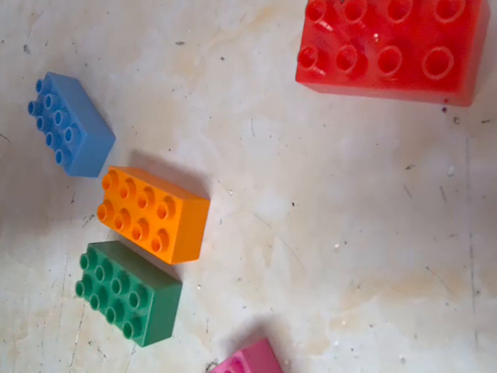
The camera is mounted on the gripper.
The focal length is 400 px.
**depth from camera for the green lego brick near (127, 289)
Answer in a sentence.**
The camera is separated from the green lego brick near (127, 289) by 21.7 centimeters.

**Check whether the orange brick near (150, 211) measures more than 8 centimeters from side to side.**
No.

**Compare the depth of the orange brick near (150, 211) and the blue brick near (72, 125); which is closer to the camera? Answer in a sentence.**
Between the orange brick near (150, 211) and the blue brick near (72, 125), the one more in the foreground is the orange brick.

